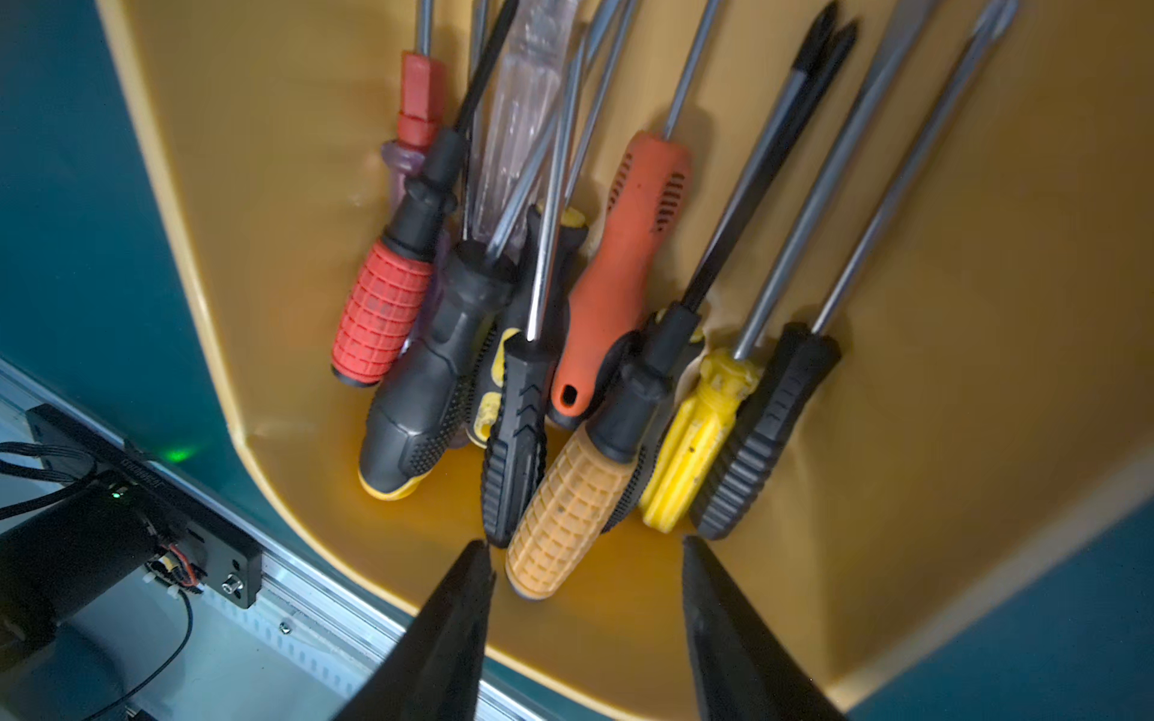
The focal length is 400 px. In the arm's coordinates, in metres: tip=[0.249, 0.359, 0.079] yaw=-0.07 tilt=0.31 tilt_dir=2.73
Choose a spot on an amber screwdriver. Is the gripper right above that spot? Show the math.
Amber screwdriver: pixel (569, 518)
Where the gripper would land: (597, 521)
Offset right in the picture ~ -0.007 m
Offset up in the picture ~ 0.001 m
Picture right, in the arm's axes = (cos(yaw), sin(yaw)) = (cos(-0.07), sin(-0.07)) = (0.998, -0.070)
Picture up, in the arm's axes = (-sin(yaw), cos(yaw)) = (0.070, 0.998)
Move = offset right * picture right + offset up * picture up = -0.007 * (0.998, -0.070) + 0.001 * (0.070, 0.998) = (-0.007, 0.001) m
Goal = tip + move = (0.249, 0.359) + (-0.007, 0.001) = (0.242, 0.360) m
Length of the move = sqrt((-0.007)**2 + 0.001**2) = 0.007 m
Lined up (within 0.02 m)? 0.007 < 0.02, so yes
